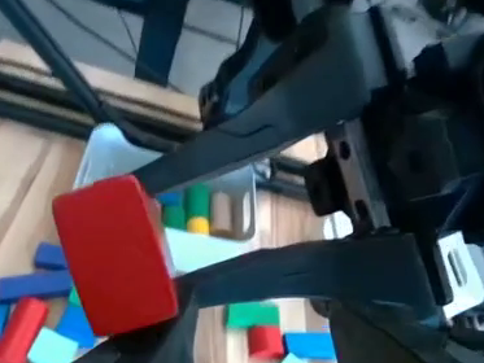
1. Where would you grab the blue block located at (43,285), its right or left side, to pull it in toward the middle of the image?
right
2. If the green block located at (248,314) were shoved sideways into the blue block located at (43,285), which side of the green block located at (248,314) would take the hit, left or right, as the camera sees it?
left
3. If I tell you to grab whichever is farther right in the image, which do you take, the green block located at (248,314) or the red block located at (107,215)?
the green block
